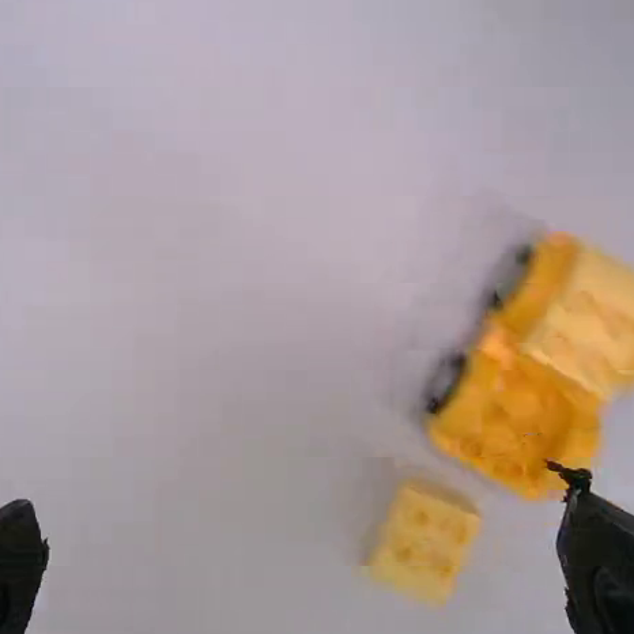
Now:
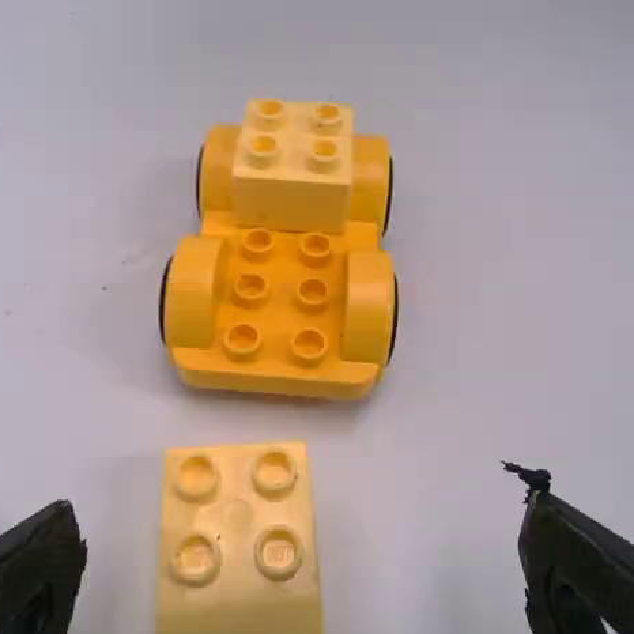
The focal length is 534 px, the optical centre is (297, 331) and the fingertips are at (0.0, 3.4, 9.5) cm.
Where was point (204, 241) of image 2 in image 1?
[482, 362]
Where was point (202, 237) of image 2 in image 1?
[482, 355]
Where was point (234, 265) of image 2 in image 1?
[492, 389]
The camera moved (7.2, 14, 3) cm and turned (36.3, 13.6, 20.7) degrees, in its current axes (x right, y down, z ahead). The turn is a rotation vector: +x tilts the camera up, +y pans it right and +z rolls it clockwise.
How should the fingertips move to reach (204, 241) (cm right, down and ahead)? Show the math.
Match in image 1: (482, 362)
Lens distortion: small
With the camera's turn undone = (482, 362) rotated by (-36.3, -13.6, -20.7) degrees = (441, 683)
Shift in y = 683 - 241 = 442 px
Pixels from centre = 683 - 331 = 352 px
Depth = (focal length · move down - pixels from centre · move ahead) / shift = (534 · 14 - 352 · 3) / 442 = (7476 - 1056) / 442 = 6420 / 442 = 14.5 cm
Right of the camera = (x - centre x) · depth / focal length = (204 - 297) · 14.5 / 534 = -2.5 cm
Down from the camera = (y - centre y) · depth / focal length = (241 - 331) · 14.5 / 534 = -2.4 cm
Offset = (right, down, depth) - fingertips = (-2.5, -2.4, 14.5) - (0.0, 3.4, 9.5) = (-2.5, -5.8, 5.0) cm
Between the fingers? no
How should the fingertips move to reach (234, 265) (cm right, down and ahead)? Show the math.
Match in image 1: (492, 389)
Lens distortion: small
With the camera's turn undone = (492, 389) rotated by (-36.3, -13.6, -20.7) degrees = (468, 713)
Shift in y = 713 - 265 = 448 px
Pixels from centre = 713 - 331 = 382 px
Depth = (focal length · move down - pixels from centre · move ahead) / shift = (534 · 14 - 382 · 3) / 448 = (7476 - 1146) / 448 = 6330 / 448 = 14.1 cm
Right of the camera = (x - centre x) · depth / focal length = (234 - 297) · 14.1 / 534 = -1.7 cm
Down from the camera = (y - centre y) · depth / focal length = (265 - 331) · 14.1 / 534 = -1.7 cm
Offset = (right, down, depth) - fingertips = (-1.7, -1.7, 14.1) - (0.0, 3.4, 9.5) = (-1.7, -5.1, 4.6) cm
Between the fingers? no
